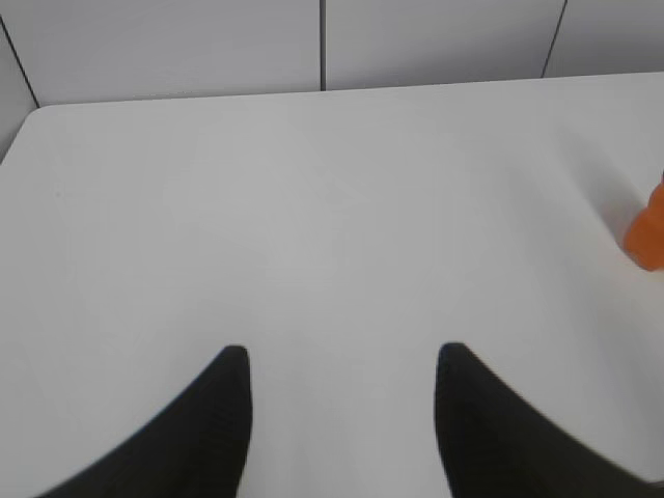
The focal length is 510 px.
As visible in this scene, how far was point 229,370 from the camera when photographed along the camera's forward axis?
10.2cm

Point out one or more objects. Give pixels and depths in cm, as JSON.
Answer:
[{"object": "bottle", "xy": [647, 234], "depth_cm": 47.4}]

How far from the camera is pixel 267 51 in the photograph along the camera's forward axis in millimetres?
682

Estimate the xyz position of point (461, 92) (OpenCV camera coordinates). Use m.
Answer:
(0.177, -0.191, 0.703)

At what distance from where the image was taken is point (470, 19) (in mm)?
706

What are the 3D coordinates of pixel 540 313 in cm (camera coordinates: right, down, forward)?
(17.8, 7.0, 43.9)

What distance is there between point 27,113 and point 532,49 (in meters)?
0.699

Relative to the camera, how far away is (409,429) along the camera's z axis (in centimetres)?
36.5

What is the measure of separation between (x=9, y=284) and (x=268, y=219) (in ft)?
0.775

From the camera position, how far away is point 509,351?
0.412 m

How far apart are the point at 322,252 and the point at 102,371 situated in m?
0.210

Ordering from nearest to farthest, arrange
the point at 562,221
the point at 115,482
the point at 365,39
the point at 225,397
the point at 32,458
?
the point at 115,482, the point at 225,397, the point at 32,458, the point at 562,221, the point at 365,39

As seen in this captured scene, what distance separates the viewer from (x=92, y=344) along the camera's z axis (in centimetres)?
41.2

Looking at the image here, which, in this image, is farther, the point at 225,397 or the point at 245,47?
the point at 245,47

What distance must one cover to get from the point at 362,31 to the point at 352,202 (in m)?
0.282

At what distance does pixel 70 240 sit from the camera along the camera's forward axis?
495 mm

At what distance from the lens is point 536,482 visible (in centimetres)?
6.9

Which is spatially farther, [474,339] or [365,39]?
[365,39]
